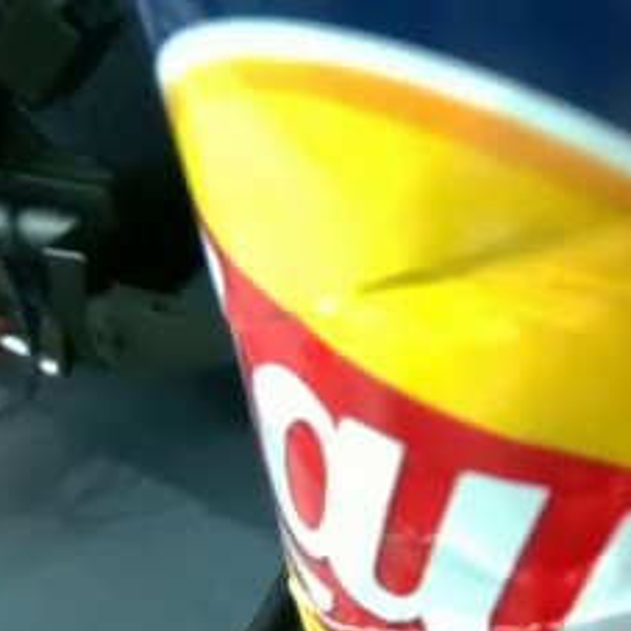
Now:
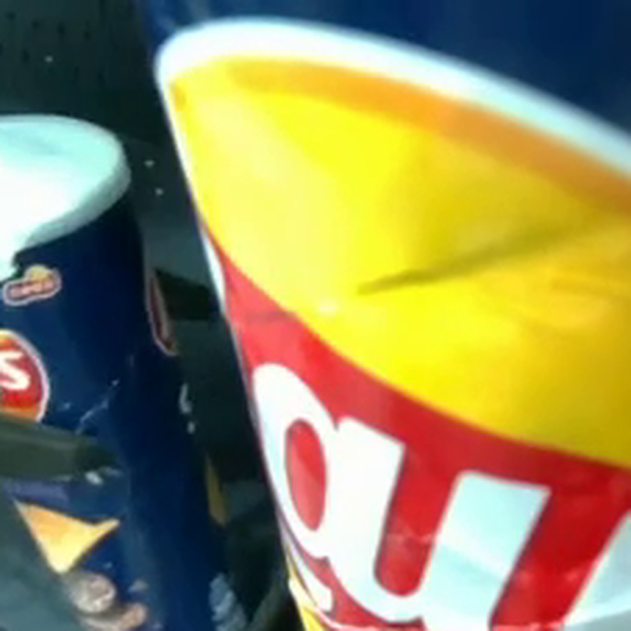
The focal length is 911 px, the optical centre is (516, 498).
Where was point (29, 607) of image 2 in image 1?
out of view
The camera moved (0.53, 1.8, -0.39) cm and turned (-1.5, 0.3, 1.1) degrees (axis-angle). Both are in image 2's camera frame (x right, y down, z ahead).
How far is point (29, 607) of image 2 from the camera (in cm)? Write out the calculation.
Same point in image 1: out of view, so can't triangulate
Estimated depth ≈ 41.5 cm
